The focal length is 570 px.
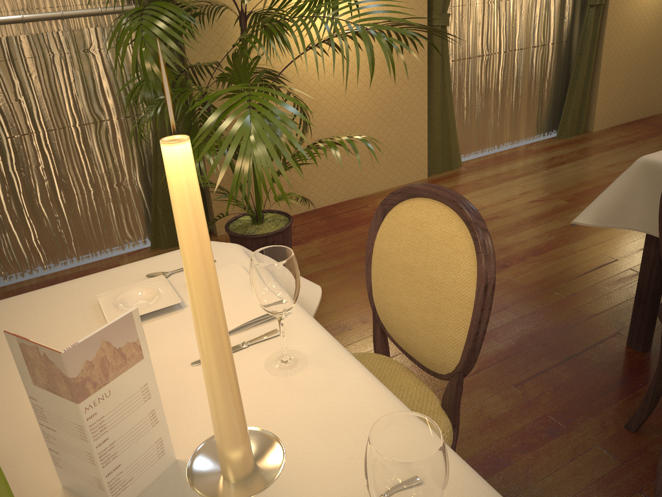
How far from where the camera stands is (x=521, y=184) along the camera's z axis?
399 centimetres

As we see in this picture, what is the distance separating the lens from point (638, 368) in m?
2.15

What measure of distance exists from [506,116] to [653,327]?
286 centimetres

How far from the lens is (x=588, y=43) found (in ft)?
15.4

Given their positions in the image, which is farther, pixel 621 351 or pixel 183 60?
pixel 183 60

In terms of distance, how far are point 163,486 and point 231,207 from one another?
2.81 meters

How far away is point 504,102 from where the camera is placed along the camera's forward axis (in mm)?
4635

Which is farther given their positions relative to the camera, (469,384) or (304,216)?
(304,216)

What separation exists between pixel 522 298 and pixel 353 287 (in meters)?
0.80

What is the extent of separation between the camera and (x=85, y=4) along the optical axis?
299 centimetres

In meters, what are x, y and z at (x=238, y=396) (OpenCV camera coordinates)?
(-0.06, 0.10, 0.38)

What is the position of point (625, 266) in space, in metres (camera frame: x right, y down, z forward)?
(1.46, 0.09, 2.85)

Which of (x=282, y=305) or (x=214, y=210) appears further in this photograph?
(x=214, y=210)

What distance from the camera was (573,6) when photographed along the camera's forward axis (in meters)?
4.67

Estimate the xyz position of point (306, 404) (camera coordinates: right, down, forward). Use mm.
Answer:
(-41, 264, 971)

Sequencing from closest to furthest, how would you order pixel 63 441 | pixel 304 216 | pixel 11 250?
pixel 63 441 < pixel 11 250 < pixel 304 216

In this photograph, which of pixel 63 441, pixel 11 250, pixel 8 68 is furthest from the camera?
pixel 11 250

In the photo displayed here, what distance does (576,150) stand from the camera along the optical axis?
461 centimetres

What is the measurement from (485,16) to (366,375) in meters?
3.92

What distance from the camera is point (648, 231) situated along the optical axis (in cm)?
203

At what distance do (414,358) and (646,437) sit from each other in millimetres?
933

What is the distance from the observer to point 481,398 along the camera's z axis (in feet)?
6.74

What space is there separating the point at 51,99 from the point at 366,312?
2.00 metres
